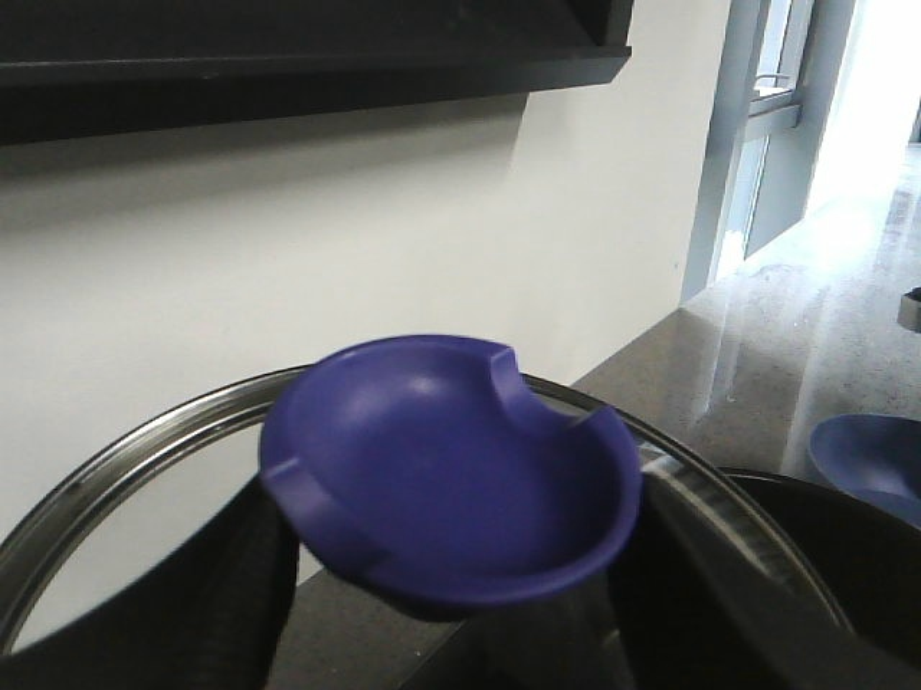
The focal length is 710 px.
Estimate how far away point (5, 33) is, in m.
0.192
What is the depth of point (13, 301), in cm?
26.8
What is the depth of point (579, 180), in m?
0.591
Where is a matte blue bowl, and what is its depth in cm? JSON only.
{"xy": [418, 466], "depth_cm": 12.2}
